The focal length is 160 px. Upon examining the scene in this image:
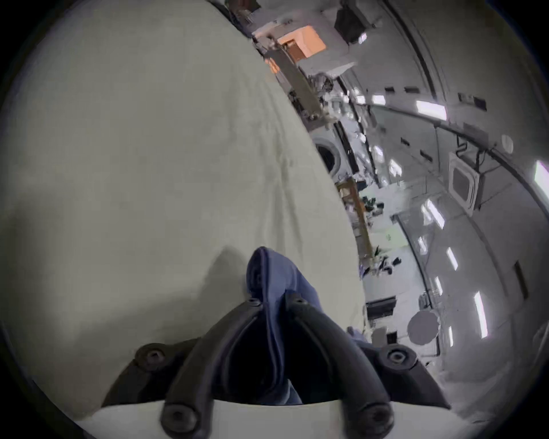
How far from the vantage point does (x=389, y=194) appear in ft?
19.860

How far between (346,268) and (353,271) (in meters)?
0.271

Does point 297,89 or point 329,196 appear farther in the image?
point 297,89

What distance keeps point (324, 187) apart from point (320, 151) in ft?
3.493

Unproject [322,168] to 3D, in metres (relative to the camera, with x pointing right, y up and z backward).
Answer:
(0.251, 0.271, -0.811)

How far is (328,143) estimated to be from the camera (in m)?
1.403

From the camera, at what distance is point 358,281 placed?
2.989 ft

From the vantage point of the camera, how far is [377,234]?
17.033 feet

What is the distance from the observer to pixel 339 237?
2.088ft

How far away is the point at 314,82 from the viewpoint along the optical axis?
1206 millimetres

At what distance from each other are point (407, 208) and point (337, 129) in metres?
7.327

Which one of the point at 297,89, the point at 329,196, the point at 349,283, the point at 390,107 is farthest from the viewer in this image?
the point at 390,107

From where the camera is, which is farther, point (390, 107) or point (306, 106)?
point (390, 107)

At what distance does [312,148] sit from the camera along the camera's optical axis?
2.586 feet

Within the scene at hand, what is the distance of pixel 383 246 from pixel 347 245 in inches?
200.29

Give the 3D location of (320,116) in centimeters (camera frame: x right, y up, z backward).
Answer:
(43.9, 100.3, -132.9)

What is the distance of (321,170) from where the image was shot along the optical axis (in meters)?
0.759

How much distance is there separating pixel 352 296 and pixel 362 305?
36.2cm

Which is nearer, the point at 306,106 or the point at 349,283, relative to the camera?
the point at 349,283

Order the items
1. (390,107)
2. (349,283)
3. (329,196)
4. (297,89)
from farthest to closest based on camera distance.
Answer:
(390,107) → (297,89) → (329,196) → (349,283)

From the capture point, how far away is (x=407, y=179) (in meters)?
5.728

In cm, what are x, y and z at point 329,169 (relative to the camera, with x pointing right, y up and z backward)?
(58.5, 53.8, -162.1)

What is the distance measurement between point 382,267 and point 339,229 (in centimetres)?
417.6
